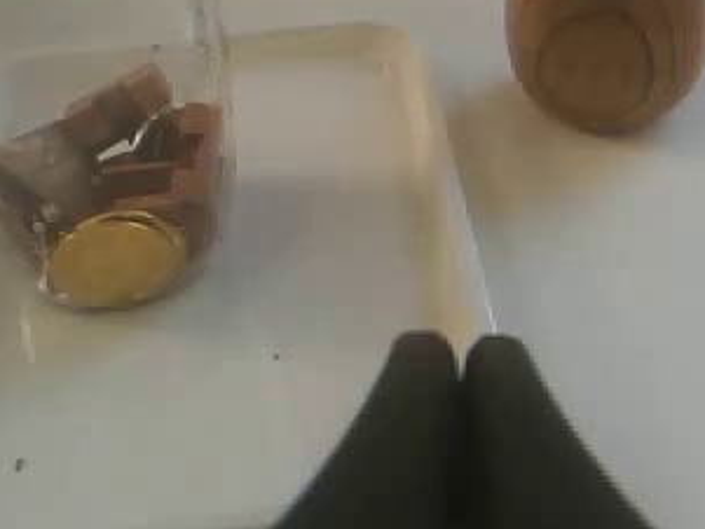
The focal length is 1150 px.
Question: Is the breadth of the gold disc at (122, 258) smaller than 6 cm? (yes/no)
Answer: Yes.

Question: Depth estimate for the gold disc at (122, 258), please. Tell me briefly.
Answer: Roughly 35.5 cm from the viewpoint.

